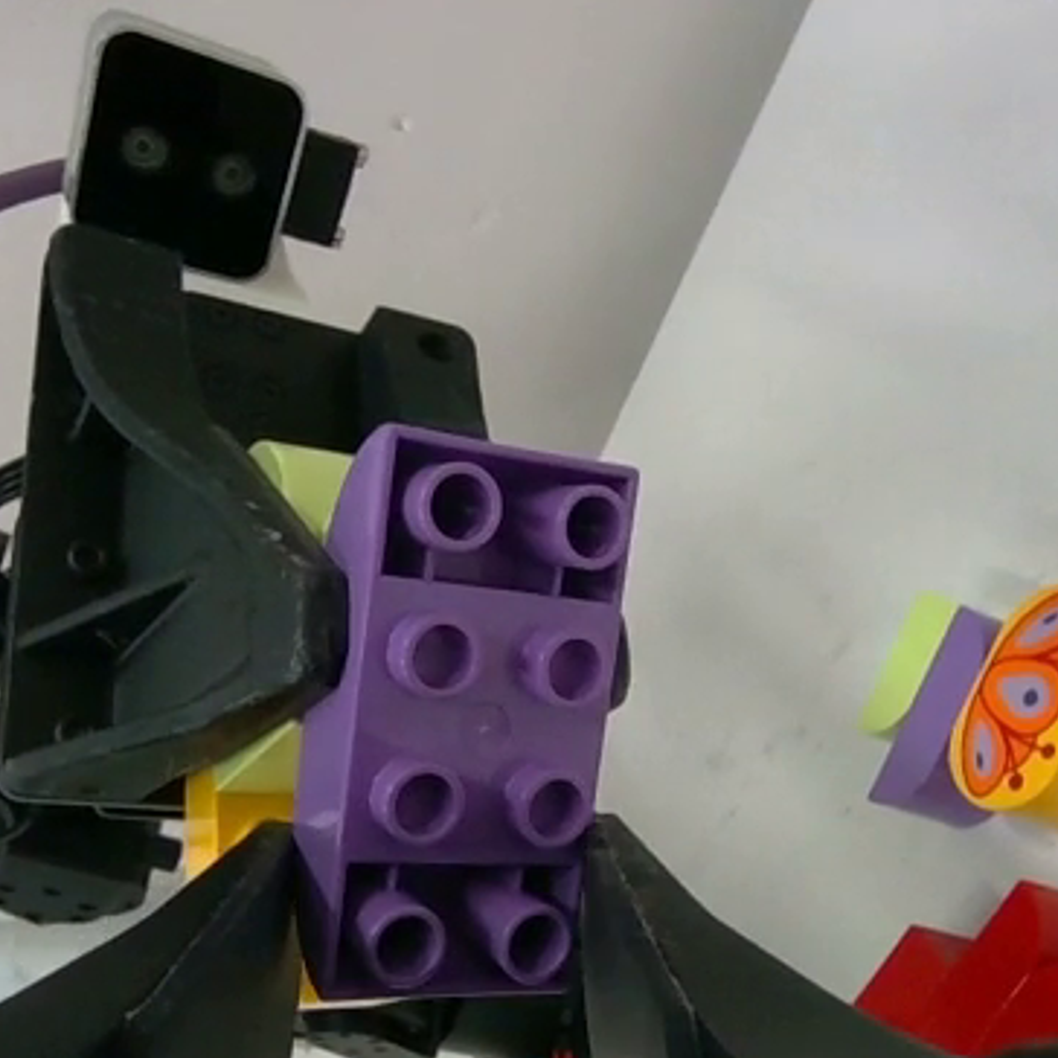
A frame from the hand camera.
Input: open gripper how much for the purple lego at pixel (443, 806)? Reply in plain English.
Output: The width across the purple lego at pixel (443, 806) works out to 0.032 m.
Input: How long is the purple lego at pixel (443, 806) at its longest point? Reply in plain English.
Output: In real life, the purple lego at pixel (443, 806) is about 0.061 m long.
Input: In this picture, how far from the camera is the purple lego at pixel (443, 806)? Reply in plain English.
Output: Along the camera's viewing axis, the purple lego at pixel (443, 806) is 0.128 m out.
